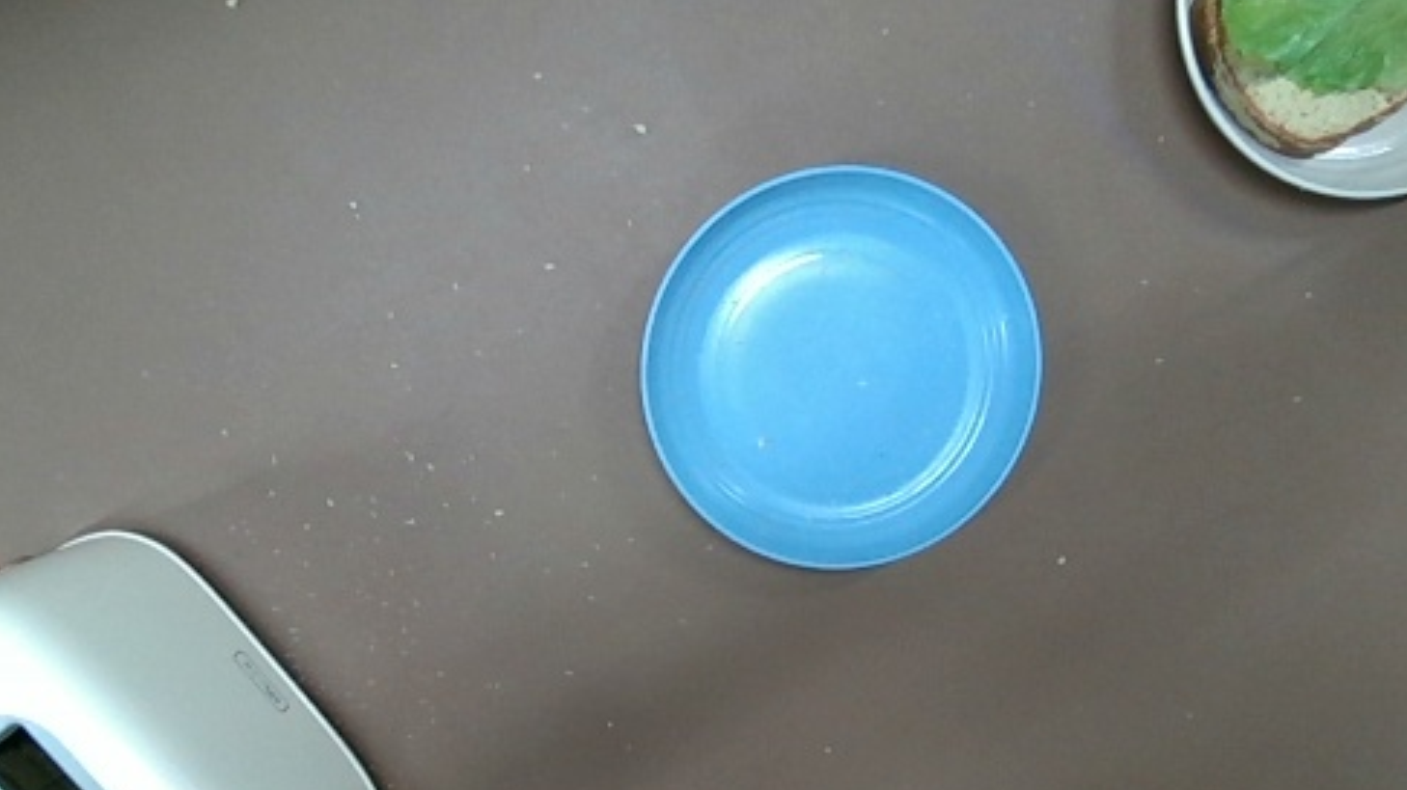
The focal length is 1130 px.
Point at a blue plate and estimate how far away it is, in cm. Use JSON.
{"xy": [841, 368], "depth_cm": 56.8}
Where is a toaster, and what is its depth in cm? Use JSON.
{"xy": [82, 707], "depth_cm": 43.9}
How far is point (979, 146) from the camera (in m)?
0.559
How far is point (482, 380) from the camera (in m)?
0.575
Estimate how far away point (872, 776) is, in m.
0.611
